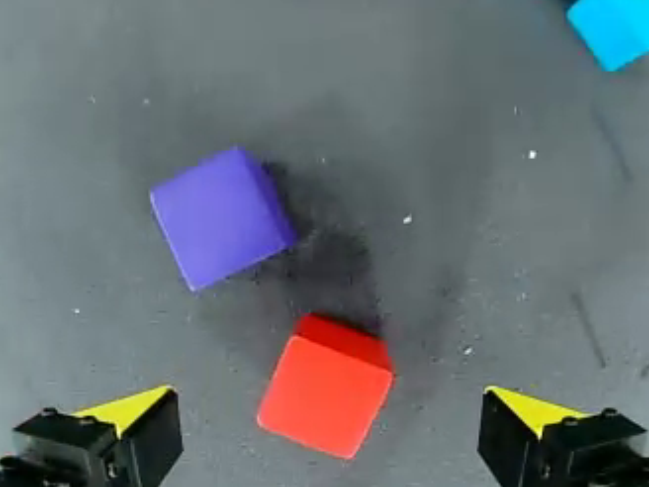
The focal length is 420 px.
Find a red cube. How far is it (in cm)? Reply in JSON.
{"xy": [335, 375], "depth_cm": 10.3}
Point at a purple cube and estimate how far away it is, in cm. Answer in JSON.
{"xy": [220, 212], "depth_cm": 10.3}
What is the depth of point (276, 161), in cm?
13.2
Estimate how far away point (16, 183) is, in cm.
13.5
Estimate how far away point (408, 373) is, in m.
0.134
